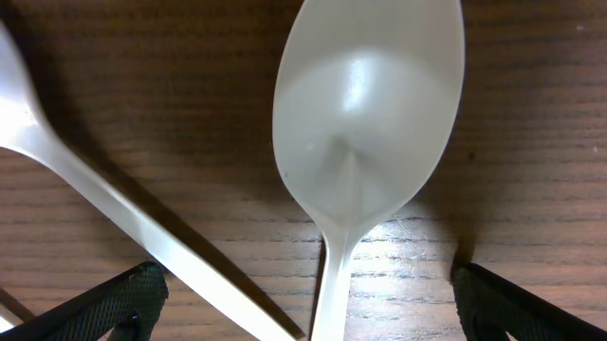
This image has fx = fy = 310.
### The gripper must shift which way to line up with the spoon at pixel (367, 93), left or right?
Looks like right.

